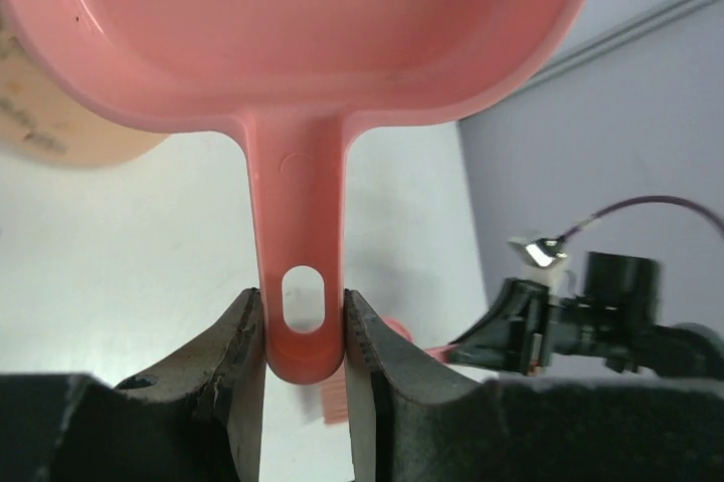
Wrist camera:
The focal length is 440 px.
| the handle seen at (295, 145) width, estimated | 24 millimetres. |
| the handle seen at (295, 145) actual length | 79 millimetres. |
| the pink dustpan seen at (289, 74)–the handle seen at (295, 145) distance | 21 millimetres. |
| the handle seen at (295, 145) depth estimate | 112 millimetres. |
